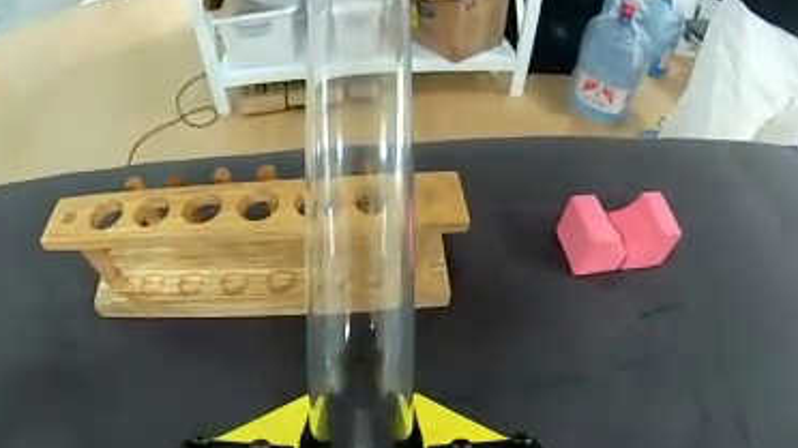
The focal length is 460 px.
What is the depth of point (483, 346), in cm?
26.7
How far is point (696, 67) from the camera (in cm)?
71.5
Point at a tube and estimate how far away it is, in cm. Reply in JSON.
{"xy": [357, 206], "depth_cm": 9.6}
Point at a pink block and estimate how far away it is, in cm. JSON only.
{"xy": [648, 228], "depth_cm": 28.0}
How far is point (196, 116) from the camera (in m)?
1.640
